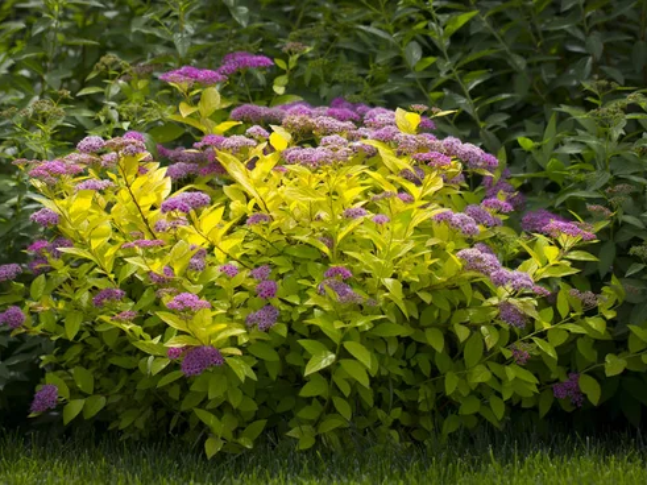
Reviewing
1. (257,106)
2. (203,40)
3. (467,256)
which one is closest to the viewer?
(467,256)

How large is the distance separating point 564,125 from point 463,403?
1358mm

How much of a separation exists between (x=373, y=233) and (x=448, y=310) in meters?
0.37

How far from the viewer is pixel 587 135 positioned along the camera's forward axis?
3.88 m

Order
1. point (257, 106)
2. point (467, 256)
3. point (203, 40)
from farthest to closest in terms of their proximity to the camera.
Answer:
point (203, 40) > point (257, 106) > point (467, 256)

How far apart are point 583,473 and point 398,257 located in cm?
82

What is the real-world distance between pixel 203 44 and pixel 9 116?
90 cm

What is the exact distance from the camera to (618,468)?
3.03 meters

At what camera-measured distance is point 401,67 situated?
478cm

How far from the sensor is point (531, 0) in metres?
4.61

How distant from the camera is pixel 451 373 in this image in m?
3.39

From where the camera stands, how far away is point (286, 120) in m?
3.65

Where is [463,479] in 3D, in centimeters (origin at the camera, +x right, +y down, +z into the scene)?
(38, 64, 298)

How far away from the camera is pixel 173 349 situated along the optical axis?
3.14 m

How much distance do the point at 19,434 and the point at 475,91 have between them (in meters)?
2.37

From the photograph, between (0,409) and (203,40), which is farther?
(203,40)

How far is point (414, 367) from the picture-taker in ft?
11.8

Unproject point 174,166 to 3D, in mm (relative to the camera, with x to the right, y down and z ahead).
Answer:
(-506, -257, 3717)

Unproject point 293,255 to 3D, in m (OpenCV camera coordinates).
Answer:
(-0.09, 0.04, 3.39)

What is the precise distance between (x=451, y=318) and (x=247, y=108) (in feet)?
3.54

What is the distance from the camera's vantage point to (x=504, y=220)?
397 cm

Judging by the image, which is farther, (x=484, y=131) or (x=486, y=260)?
(x=484, y=131)

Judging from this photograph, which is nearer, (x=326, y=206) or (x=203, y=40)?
(x=326, y=206)
